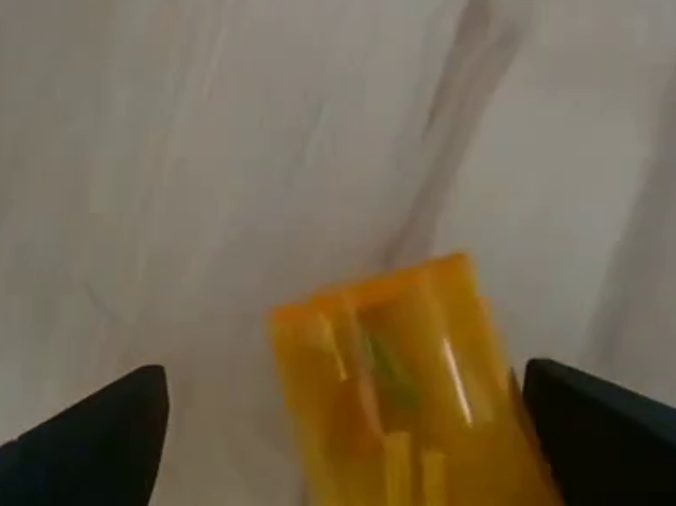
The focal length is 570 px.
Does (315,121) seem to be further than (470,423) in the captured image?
Yes

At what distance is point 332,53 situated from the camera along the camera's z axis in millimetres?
123

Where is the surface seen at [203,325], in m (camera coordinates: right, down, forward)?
(-0.029, 0.015, 0.118)

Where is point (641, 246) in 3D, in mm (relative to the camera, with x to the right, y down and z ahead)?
(63, -1, 124)

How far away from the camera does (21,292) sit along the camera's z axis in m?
0.117

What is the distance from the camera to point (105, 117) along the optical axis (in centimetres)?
12.0

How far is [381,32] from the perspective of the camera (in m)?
0.123

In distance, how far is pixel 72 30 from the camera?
0.395 ft

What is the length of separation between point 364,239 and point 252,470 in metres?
0.055

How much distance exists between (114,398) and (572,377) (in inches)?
2.99

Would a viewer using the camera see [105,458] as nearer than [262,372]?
Yes

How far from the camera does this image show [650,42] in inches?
4.94

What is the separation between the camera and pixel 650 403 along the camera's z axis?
0.287 ft

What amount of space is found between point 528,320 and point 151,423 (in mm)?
79

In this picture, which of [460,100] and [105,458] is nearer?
[105,458]

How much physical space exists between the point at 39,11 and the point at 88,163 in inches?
1.39

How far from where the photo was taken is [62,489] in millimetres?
64

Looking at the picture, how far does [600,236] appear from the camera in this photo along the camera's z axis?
123 millimetres

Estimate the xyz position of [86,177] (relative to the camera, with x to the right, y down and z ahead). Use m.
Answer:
(-0.055, -0.017, 0.119)

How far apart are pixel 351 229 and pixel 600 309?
55 mm
